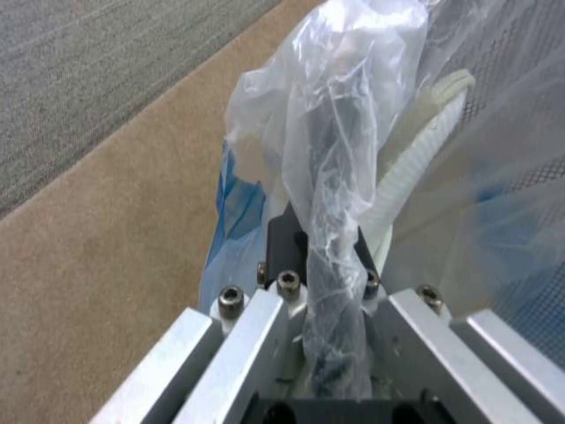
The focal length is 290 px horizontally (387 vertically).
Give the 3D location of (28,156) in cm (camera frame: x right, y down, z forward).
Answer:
(-41.8, -7.1, 46.4)

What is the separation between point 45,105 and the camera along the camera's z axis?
1.676 ft

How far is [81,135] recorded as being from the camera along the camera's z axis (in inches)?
19.81

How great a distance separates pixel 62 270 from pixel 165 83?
33.8cm

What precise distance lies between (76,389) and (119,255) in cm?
14.0

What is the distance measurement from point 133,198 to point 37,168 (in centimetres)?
15.7

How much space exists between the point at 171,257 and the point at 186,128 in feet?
0.678

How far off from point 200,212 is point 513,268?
42.1cm

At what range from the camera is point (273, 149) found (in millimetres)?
147

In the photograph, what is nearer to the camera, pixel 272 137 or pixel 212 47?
pixel 272 137

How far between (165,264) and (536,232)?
1.414 ft

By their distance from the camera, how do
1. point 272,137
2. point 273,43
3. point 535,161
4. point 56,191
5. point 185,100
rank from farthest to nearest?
point 273,43, point 185,100, point 56,191, point 535,161, point 272,137

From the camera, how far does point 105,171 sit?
1.571 feet

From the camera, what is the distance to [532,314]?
0.181m

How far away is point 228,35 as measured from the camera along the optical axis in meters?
0.715

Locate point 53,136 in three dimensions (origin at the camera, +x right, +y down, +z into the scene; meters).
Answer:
(-0.397, -0.100, 0.490)

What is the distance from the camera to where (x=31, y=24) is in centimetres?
58.1

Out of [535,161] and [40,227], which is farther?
[40,227]

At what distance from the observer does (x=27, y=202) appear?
1.402 feet

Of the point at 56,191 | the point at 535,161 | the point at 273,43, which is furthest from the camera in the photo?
the point at 273,43

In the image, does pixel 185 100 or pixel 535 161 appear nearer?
pixel 535 161

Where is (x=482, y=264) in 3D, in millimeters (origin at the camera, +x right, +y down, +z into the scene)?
(141, 27, 199)

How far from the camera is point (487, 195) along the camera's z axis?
19.0 cm
